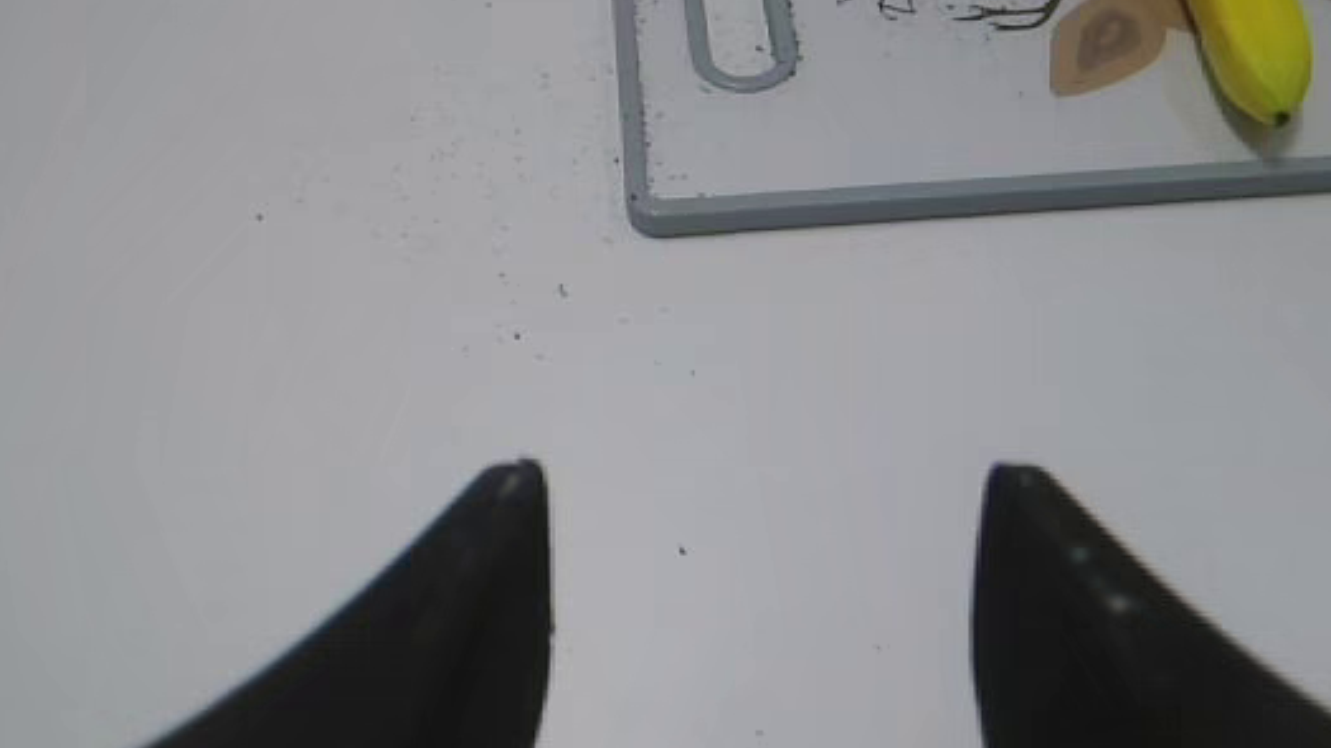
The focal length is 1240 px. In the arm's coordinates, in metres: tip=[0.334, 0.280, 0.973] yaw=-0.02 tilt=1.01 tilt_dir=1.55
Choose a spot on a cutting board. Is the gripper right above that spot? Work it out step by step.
Cutting board: at (683, 204)
Going straight down, the gripper lands: below the image
Error right in the image ≈ -0.020 m
Error up in the image ≈ 0.217 m
Image right, in the arm's axes = (cos(yaw), sin(yaw)) = (cos(-0.02), sin(-0.02)) = (1.000, -0.020)
Image up, in the arm's axes = (-sin(yaw), cos(yaw)) = (0.020, 1.000)
Move = error right × image right + error up × image up = -0.020 × (1.000, -0.020) + 0.217 × (0.020, 1.000) = (-0.016, 0.217) m
Target = tip + move = (0.334, 0.280) + (-0.016, 0.217) = (0.318, 0.497) m
Distance to move = √((-0.016)² + 0.217²) = 0.218 m
Lined up (within 0.02 m)? 0.218 ≥ 0.02, so no
